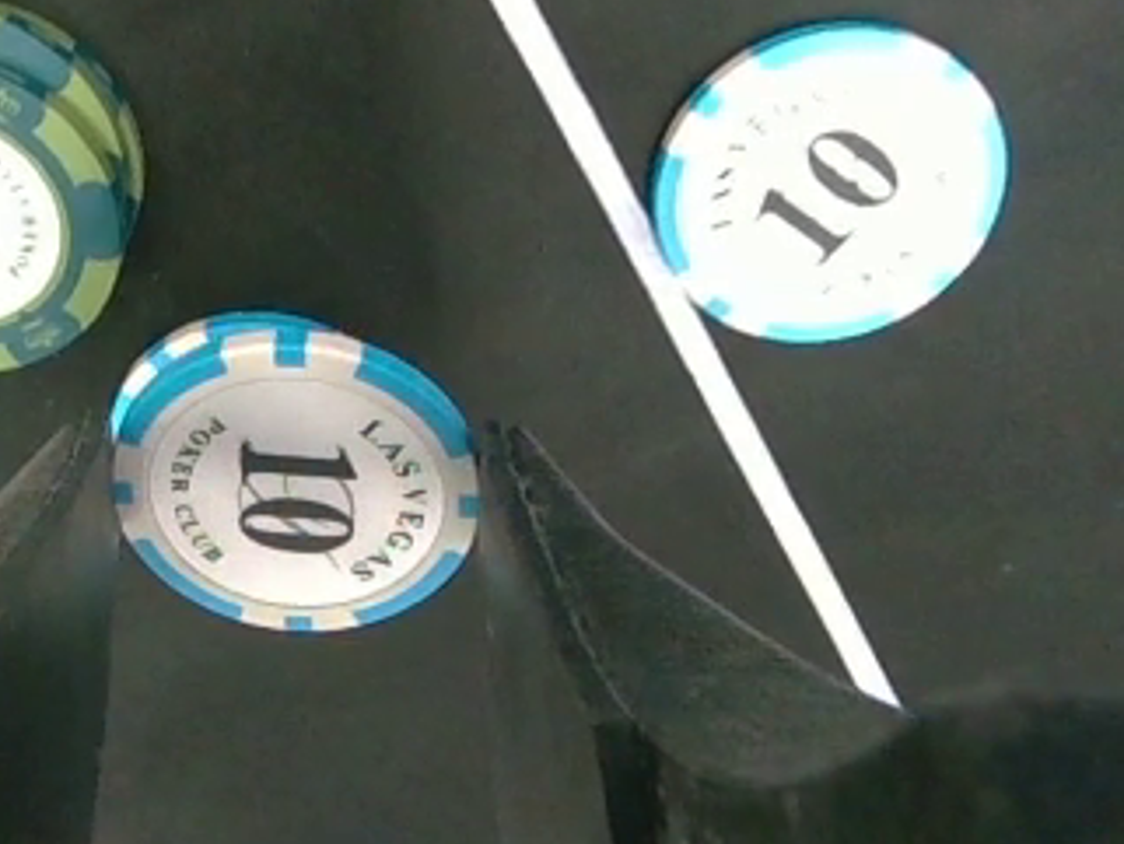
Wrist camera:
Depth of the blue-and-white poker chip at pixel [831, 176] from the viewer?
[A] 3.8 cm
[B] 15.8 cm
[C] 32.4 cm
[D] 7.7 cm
[B] 15.8 cm
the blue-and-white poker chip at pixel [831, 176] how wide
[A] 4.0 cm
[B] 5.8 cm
[A] 4.0 cm
